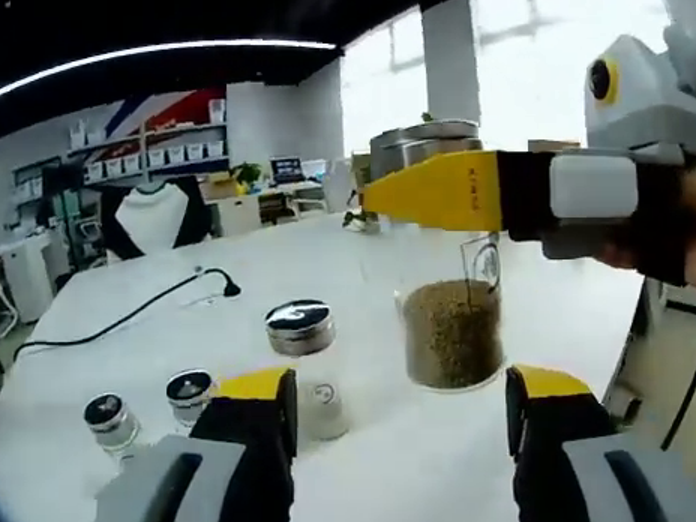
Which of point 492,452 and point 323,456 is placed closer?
point 492,452

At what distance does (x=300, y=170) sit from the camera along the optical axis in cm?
341.3

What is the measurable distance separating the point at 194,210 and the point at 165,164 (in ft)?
12.956

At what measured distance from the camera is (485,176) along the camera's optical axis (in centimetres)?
9.1

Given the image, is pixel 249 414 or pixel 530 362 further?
pixel 530 362

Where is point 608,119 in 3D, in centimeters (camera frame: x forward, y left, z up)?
(10.6, -12.8, 7.0)

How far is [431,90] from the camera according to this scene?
8.743 ft

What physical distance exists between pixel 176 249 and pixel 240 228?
1.875 meters

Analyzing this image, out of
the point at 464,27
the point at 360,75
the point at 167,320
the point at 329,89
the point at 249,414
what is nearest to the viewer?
the point at 249,414

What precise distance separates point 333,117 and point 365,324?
4.489 m

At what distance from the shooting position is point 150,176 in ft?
13.407

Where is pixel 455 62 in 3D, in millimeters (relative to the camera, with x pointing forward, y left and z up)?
(2319, -913, 1802)

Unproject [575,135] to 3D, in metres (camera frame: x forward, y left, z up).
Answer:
(1.685, -1.600, 0.885)

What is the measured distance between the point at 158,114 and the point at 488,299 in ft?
18.456

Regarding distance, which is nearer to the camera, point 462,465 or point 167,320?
point 462,465

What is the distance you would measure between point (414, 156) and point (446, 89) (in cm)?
297.8

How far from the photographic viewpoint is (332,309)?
20.50 inches

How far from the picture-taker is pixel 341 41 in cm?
360.0

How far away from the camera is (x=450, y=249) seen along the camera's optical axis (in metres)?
0.114

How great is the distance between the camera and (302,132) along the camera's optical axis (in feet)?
17.331

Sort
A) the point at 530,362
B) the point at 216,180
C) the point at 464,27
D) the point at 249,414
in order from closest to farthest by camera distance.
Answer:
the point at 249,414
the point at 530,362
the point at 464,27
the point at 216,180

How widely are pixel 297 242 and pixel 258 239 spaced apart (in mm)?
179

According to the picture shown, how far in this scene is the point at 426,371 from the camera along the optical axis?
0.427 feet
